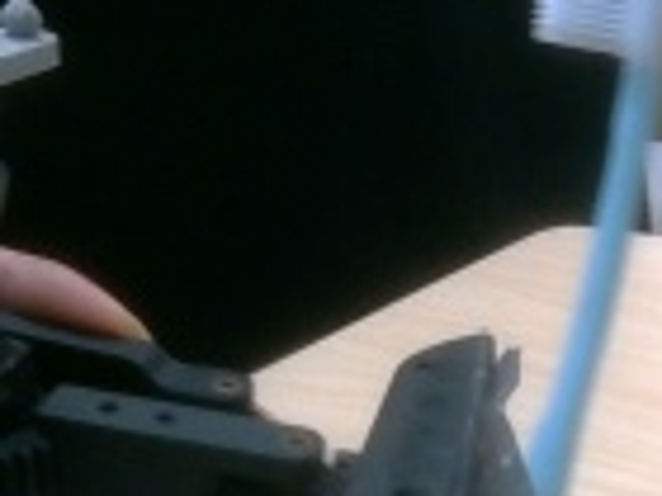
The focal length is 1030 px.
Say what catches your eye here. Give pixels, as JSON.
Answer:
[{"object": "toothbrush", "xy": [602, 229]}]

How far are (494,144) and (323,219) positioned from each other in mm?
284

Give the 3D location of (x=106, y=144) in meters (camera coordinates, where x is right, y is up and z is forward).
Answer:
(-0.264, 0.124, 1.362)

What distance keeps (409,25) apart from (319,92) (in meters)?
0.184

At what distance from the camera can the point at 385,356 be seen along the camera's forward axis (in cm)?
55.7

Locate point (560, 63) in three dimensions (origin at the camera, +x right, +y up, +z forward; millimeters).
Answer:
(329, 264, 1465)

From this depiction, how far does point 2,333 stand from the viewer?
0.206 metres

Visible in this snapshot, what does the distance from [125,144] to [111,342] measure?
46.97 inches

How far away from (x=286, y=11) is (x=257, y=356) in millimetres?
478

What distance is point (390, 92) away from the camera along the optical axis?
1.580 meters

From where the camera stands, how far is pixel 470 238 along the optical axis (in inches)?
65.99

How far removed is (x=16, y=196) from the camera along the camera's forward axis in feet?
4.283

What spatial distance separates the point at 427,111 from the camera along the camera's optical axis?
63.58 inches

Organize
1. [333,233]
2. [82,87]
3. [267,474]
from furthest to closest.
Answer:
[333,233], [82,87], [267,474]

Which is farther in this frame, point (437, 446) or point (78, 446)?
point (78, 446)

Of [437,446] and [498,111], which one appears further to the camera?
[498,111]

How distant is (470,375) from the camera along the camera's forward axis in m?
0.089

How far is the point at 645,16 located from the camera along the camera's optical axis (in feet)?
0.392
